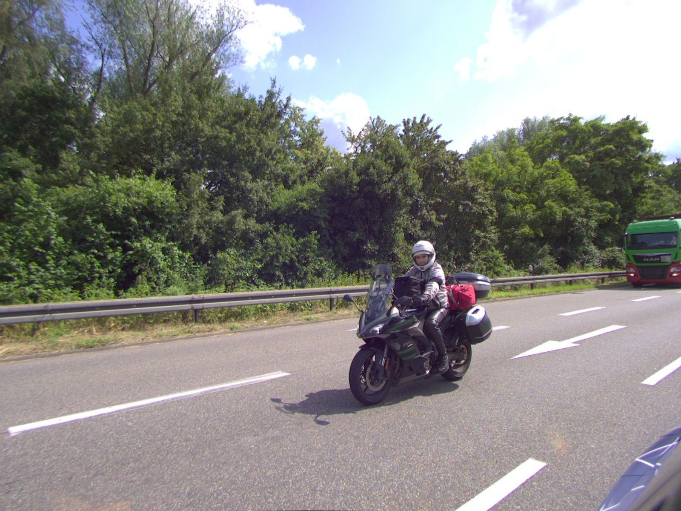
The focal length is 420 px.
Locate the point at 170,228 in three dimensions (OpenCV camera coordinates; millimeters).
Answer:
(-5521, -838, 13316)

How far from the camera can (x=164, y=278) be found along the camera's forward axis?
12.0 metres

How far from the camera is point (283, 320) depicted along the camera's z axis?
33.5ft

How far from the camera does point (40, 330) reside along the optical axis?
718cm

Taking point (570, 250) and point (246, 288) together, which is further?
point (570, 250)

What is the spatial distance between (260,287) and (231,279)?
1875mm

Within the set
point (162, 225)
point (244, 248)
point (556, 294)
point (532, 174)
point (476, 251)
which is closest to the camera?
point (162, 225)

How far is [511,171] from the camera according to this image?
29.9 m

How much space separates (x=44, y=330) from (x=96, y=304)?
1.11 metres

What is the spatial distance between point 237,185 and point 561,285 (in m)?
15.8

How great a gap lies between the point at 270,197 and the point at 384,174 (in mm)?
6434

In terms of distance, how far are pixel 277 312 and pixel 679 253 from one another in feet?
70.8

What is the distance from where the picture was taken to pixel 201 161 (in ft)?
52.5

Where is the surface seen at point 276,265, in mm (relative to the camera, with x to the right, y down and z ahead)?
(-2252, 332, 14594)

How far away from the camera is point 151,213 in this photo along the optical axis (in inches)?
495

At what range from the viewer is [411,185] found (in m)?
18.4

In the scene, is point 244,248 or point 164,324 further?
point 244,248

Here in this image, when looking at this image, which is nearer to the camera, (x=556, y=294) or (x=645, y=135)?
(x=556, y=294)

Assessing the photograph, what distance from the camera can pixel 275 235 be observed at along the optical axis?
15417 millimetres

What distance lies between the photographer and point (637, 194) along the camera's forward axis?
38912 millimetres

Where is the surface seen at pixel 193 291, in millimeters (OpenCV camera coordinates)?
(-3881, 913, 10883)

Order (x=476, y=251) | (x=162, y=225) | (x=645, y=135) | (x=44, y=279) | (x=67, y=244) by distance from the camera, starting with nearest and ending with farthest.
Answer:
(x=44, y=279) → (x=67, y=244) → (x=162, y=225) → (x=476, y=251) → (x=645, y=135)

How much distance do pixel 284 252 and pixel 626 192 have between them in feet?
113
